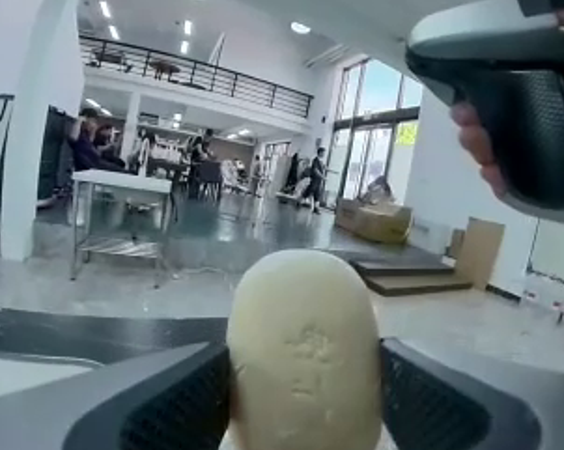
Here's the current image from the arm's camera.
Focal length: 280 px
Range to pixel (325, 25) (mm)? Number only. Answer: 2457
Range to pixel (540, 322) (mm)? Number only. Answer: 2473
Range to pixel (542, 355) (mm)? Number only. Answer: 1793
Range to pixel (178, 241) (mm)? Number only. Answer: 2515
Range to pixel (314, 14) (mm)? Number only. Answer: 2378
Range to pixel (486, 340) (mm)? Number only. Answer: 2048
